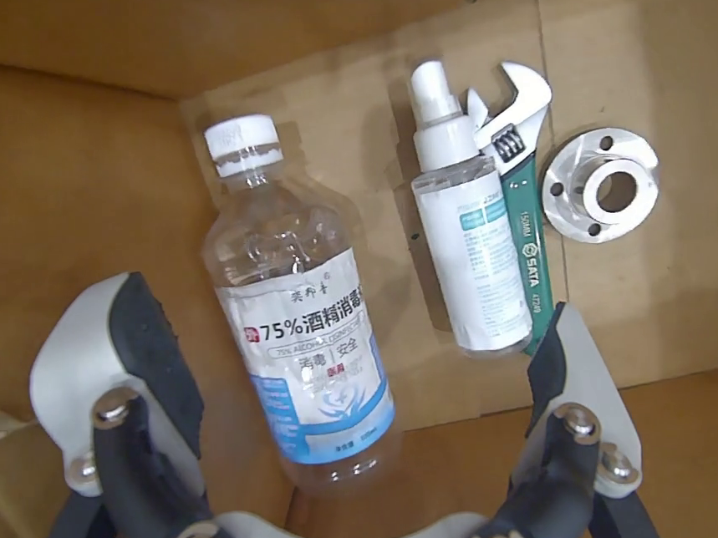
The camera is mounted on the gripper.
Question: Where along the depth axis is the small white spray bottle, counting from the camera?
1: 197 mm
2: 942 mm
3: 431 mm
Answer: 1: 197 mm

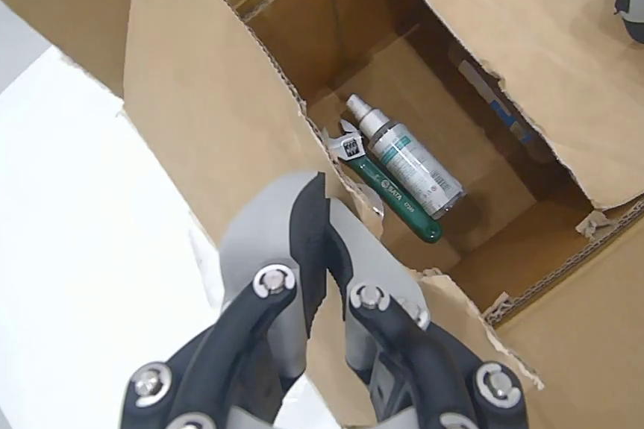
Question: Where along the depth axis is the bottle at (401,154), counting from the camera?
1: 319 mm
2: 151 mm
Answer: 1: 319 mm

